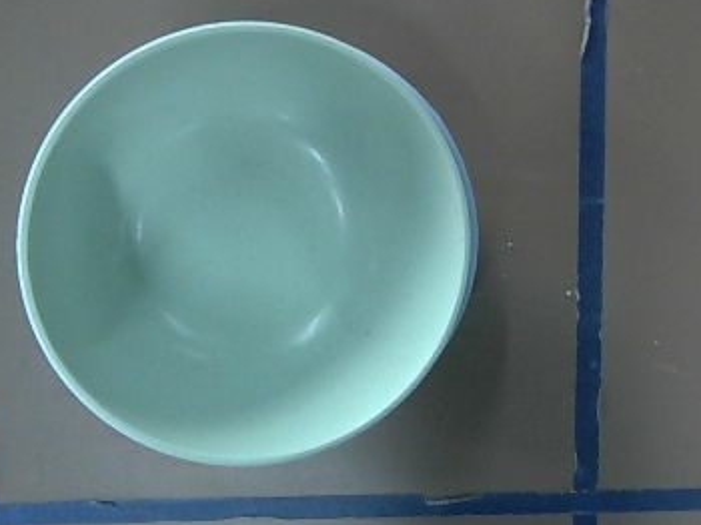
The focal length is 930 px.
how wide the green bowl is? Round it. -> It measures about 14 cm.
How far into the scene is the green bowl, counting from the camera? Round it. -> Looks like 34 cm.
